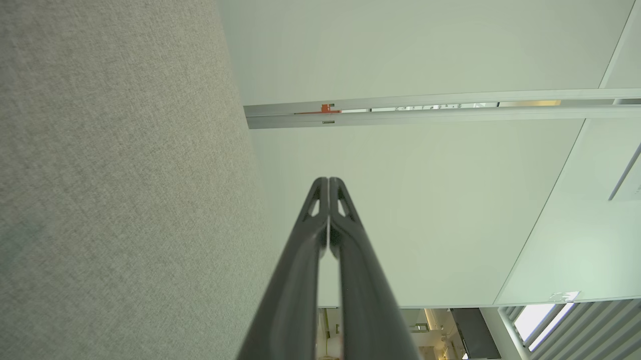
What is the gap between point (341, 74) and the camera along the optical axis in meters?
0.563

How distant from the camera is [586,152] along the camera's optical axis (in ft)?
2.044

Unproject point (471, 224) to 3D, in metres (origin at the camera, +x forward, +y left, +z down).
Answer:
(0.724, -0.453, 0.155)

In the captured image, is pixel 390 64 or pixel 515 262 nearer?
pixel 390 64

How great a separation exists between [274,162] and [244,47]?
0.288 metres

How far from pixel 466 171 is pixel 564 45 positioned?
0.332 meters

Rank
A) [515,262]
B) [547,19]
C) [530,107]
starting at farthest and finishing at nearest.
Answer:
1. [515,262]
2. [530,107]
3. [547,19]

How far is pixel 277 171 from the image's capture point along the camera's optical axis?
684 millimetres

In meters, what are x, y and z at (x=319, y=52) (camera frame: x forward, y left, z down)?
(0.542, 0.001, -0.269)

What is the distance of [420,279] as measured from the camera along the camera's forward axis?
86.1cm

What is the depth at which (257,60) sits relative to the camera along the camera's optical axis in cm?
55.7

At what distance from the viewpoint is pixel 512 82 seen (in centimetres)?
52.3

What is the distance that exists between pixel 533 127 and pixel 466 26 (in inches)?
12.12

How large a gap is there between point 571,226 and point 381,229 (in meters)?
0.619

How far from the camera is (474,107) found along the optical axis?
0.559 m

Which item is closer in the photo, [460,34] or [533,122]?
[460,34]

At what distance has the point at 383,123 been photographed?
59.7cm

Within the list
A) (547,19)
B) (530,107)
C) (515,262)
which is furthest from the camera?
(515,262)

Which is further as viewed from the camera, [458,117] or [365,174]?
[365,174]

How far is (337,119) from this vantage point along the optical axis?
62.2 cm

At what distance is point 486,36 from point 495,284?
2.801 ft

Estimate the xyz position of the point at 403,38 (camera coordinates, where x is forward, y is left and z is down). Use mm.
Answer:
(512, -175, -285)

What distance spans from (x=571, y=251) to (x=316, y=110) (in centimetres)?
99.6
